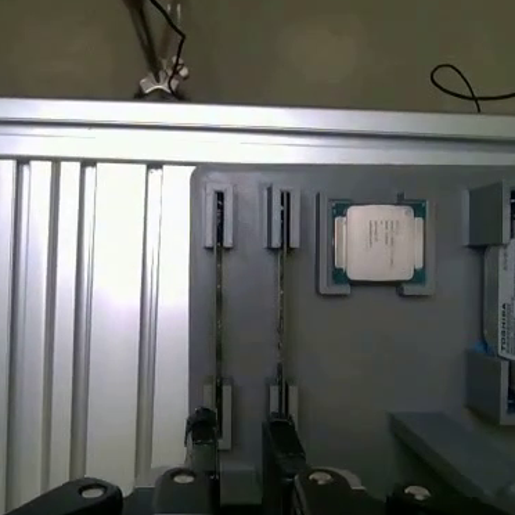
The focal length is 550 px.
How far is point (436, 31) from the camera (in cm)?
115.6
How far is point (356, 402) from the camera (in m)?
0.307
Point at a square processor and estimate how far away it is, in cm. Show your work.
Pixel: (378, 237)
Opposite edges: (334, 242), (424, 242)
Apparent size = 424 - 334 = 90 px
True size: about 4.9 cm
Distance = focal length * true size / apparent size = 550 * 4.9 / 90 = 29.9 cm
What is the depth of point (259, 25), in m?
1.156
